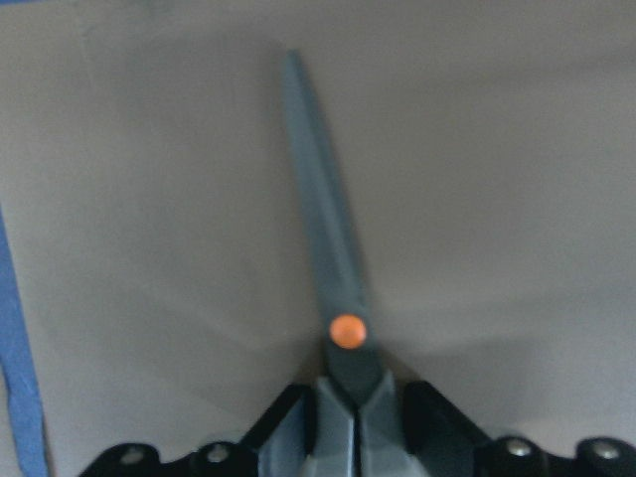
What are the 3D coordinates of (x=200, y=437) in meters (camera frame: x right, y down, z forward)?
(-0.039, 0.064, 0.147)

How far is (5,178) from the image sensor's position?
0.134m

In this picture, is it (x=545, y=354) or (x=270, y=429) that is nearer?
(x=270, y=429)

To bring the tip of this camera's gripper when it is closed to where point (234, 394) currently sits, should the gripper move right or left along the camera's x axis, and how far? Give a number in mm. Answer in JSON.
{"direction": "left", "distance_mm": 40}

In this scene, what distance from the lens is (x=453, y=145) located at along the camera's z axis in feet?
0.451

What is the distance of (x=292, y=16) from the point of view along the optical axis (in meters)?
0.131

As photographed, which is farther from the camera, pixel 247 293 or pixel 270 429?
pixel 247 293

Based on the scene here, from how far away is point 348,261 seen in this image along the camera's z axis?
0.139 metres

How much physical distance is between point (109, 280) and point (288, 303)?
0.179 feet

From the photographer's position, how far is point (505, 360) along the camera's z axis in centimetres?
14.7

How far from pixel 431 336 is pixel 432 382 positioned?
0.015 meters

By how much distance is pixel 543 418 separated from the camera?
0.151m

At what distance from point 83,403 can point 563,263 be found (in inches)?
6.18

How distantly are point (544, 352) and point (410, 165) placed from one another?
0.074m

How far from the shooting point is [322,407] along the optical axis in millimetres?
138

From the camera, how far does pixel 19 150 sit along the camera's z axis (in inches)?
5.25

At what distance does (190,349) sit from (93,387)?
3.3 centimetres

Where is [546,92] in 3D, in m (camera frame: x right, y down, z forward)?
(0.066, -0.043, 0.136)

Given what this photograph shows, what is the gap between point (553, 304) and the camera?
0.477ft

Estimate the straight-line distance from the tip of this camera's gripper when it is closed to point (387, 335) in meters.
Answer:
0.033

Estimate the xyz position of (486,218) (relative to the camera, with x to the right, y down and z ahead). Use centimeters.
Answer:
(5.0, -0.6, 14.1)

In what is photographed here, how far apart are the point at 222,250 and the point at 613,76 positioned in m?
0.128

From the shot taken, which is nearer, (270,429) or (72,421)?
(270,429)

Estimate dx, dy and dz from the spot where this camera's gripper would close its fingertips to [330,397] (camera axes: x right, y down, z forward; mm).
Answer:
(-9, -10, -23)
